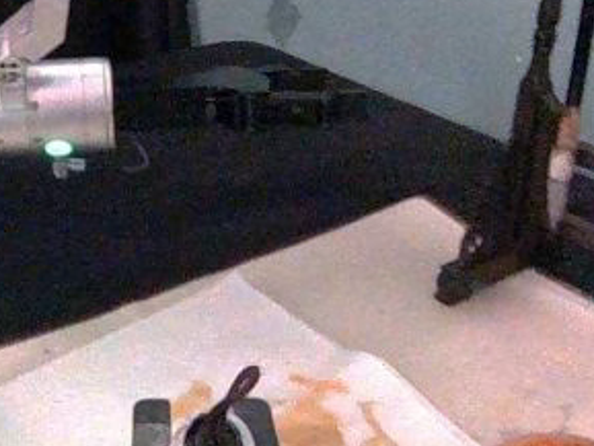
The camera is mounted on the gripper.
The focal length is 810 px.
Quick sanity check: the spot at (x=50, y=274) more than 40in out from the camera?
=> Nope.
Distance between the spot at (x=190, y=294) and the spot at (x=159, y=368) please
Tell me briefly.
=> approx 3.0in
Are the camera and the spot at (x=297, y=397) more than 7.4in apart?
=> Yep.
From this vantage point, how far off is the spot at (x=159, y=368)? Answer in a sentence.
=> The spot at (x=159, y=368) sits about 18.5in away.
